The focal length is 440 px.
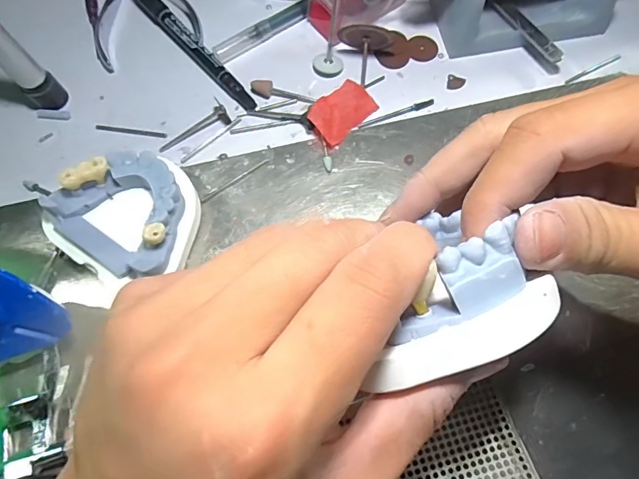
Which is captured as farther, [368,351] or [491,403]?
[491,403]

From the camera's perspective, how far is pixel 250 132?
27.3 cm

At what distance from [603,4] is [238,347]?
0.301 m

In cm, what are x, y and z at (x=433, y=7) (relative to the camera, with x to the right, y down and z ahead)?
(7.8, -15.7, 29.5)

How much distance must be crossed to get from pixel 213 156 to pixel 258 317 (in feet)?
0.590

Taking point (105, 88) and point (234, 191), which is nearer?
point (234, 191)

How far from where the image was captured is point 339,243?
12.0 cm

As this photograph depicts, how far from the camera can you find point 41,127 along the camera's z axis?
0.279 m

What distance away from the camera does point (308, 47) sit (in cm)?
29.4

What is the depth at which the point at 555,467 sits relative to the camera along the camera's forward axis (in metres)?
0.197

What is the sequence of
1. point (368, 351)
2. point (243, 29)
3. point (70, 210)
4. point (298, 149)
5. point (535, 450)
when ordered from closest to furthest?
1. point (368, 351)
2. point (535, 450)
3. point (70, 210)
4. point (298, 149)
5. point (243, 29)

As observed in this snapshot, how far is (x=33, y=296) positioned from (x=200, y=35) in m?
0.185

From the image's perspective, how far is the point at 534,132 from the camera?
12.5 cm

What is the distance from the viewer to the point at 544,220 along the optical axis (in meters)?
0.124

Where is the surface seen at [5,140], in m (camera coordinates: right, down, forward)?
(-0.185, -0.059, 0.278)

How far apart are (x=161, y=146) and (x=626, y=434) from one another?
0.291 metres

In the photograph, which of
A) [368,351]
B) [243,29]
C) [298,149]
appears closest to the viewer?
[368,351]

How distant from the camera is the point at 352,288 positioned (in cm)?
10.8

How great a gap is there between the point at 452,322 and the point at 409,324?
13 millimetres

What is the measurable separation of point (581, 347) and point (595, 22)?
0.203 meters

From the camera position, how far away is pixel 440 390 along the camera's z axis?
0.426 feet

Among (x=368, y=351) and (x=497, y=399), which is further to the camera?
(x=497, y=399)

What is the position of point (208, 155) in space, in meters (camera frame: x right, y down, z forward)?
(-0.065, -0.050, 0.268)
